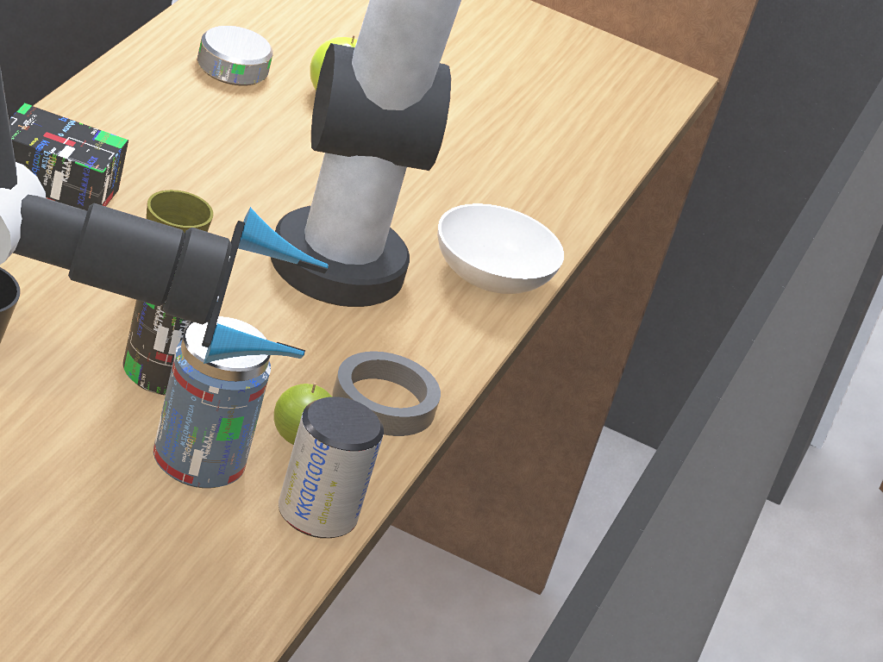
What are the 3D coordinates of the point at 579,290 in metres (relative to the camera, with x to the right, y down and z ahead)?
(0.192, -0.056, 3.296)

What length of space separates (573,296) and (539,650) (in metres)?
1.915

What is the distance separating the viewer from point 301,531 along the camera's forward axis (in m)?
2.114

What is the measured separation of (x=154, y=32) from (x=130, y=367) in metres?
0.692

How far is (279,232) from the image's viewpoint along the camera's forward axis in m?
2.448

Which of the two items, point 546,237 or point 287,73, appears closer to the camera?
point 546,237

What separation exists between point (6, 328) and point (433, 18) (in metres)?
0.494

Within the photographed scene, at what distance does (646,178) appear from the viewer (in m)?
2.824

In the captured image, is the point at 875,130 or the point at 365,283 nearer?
the point at 875,130

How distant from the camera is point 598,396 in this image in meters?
3.364

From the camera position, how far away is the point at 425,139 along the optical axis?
91.95 inches

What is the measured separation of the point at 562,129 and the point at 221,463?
0.889m

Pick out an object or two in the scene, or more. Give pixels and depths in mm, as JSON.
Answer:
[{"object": "bowl", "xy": [498, 248], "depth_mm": 2580}]

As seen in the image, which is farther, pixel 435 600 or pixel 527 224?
pixel 435 600

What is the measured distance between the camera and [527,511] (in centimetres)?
350.4

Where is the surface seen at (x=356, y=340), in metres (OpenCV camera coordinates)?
(-0.086, 0.010, 2.384)

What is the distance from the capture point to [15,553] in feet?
6.575

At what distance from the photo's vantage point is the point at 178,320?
2177mm
